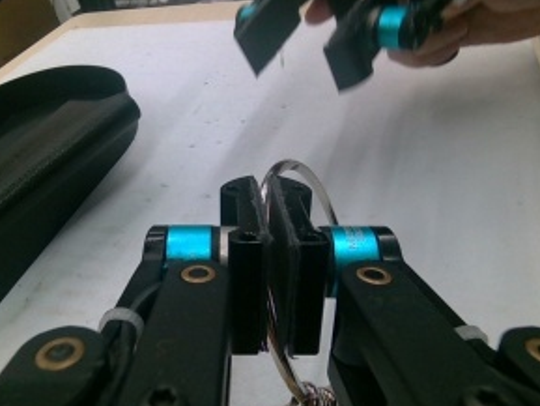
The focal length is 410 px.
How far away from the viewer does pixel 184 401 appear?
0.046 m

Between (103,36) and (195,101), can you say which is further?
(103,36)

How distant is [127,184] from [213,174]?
59 millimetres

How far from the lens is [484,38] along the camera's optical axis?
10.03 inches

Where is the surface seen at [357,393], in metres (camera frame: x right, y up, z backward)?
(0.015, -0.034, -0.073)

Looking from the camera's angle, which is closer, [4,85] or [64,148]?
[64,148]

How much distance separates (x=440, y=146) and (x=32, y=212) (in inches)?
9.39

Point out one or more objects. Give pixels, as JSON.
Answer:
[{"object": "ring", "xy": [294, 165]}]

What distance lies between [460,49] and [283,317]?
12.55 inches

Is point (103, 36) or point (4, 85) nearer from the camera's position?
point (4, 85)

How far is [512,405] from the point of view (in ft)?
0.160

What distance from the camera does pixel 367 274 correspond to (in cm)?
7.7

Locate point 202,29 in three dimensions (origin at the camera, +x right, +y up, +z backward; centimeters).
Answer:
(-7.4, 19.0, -43.8)

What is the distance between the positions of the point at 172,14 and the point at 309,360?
46.0 centimetres

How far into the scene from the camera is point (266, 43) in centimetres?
19.0

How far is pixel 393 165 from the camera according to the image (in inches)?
9.67

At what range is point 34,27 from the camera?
2.108 meters

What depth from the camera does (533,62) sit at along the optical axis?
0.307m
